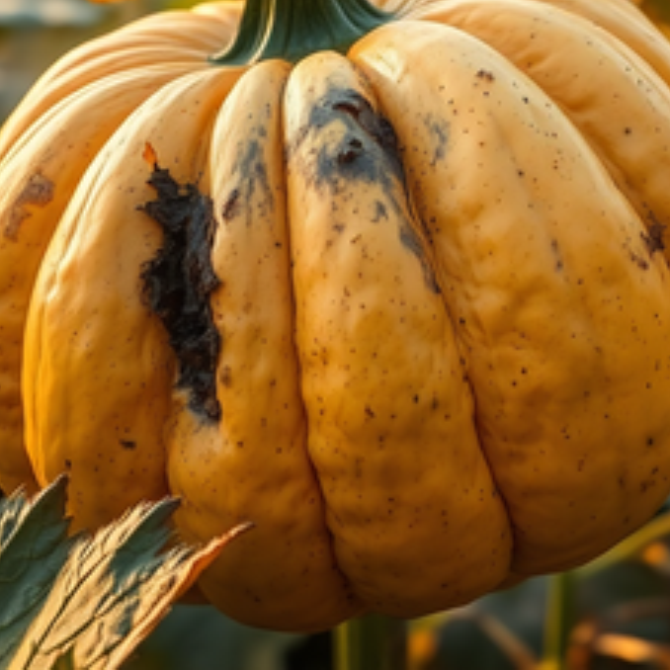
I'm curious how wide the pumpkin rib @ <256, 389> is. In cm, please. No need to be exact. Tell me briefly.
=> About 3 centimetres across.
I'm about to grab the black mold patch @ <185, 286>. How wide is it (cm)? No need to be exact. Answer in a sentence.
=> I'd say 2 centimetres.
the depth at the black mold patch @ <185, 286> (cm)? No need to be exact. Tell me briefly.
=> 56 centimetres.
